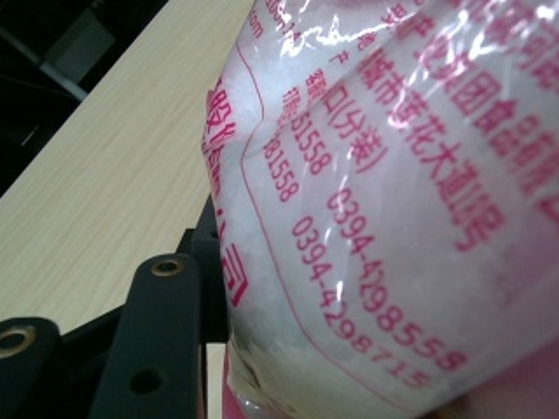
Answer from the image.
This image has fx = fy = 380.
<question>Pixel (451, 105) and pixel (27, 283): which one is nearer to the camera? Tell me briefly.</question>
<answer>From the camera's viewpoint, the closer of pixel (451, 105) and pixel (27, 283) is pixel (451, 105).</answer>
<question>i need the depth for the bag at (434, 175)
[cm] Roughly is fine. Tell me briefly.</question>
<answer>Looking through the camera, the bag at (434, 175) is about 5 centimeters away.</answer>
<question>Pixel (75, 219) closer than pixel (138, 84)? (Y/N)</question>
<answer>Y</answer>
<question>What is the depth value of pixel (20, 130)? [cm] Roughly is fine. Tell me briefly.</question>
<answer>In camera coordinates, pixel (20, 130) has a depth of 152 centimeters.</answer>
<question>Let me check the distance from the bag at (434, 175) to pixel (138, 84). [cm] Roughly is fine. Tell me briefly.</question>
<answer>Taking depth into account, the bag at (434, 175) and pixel (138, 84) are 38 centimeters apart.</answer>
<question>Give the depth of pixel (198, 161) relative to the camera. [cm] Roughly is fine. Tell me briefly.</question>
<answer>Relative to the camera, pixel (198, 161) sits at a depth of 28 centimeters.</answer>
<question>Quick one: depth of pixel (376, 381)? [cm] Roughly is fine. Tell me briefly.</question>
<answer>Measured from the camera, pixel (376, 381) is 6 centimeters away.</answer>
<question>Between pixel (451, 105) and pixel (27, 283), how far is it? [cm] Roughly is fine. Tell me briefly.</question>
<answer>The actual distance between pixel (27, 283) and pixel (451, 105) is close to 35 centimeters.</answer>
